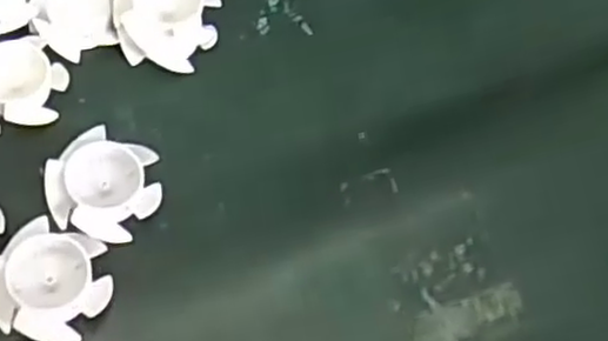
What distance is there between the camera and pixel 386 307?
0.31 metres

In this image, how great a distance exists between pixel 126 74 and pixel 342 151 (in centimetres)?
9.1

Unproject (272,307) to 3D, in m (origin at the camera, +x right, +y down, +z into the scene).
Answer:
(-0.012, 0.047, 0.300)

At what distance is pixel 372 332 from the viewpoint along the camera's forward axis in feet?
1.00

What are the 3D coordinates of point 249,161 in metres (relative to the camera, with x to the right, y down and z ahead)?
(-0.021, -0.003, 0.328)

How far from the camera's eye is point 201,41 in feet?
1.12

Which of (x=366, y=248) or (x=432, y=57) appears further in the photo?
(x=432, y=57)

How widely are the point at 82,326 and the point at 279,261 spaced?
7.3 cm

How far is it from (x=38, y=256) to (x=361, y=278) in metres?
0.11

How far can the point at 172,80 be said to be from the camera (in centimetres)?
33.9

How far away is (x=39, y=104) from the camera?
0.31 m

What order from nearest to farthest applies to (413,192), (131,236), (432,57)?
(131,236)
(413,192)
(432,57)

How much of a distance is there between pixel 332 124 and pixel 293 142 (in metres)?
0.02

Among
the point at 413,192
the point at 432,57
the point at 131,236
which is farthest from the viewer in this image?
the point at 432,57

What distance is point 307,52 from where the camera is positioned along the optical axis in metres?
0.36

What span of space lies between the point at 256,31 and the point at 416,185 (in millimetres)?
91

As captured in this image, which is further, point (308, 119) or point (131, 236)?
point (308, 119)

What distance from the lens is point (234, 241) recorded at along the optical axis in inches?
12.18

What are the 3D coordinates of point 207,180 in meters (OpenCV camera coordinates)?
(-0.036, 0.004, 0.320)

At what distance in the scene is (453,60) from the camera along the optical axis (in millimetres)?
378

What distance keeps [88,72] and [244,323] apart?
0.12 meters

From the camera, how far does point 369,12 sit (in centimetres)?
37.8
